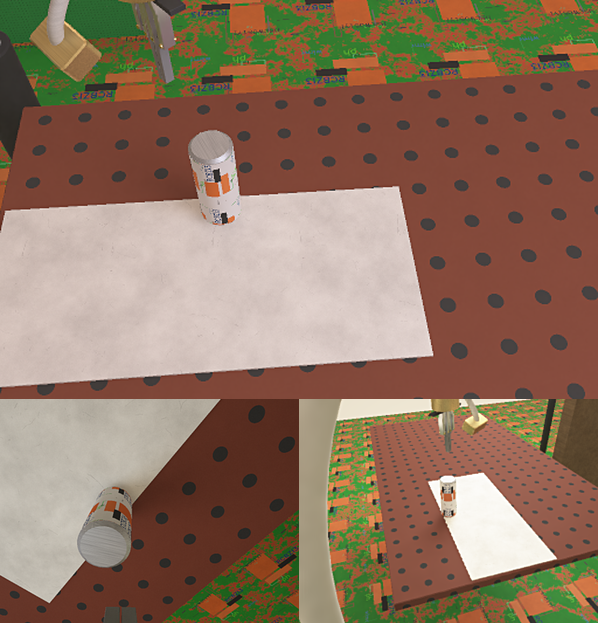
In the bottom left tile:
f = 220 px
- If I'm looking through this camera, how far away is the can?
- 20.1 centimetres
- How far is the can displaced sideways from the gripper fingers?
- 1.4 centimetres to the left
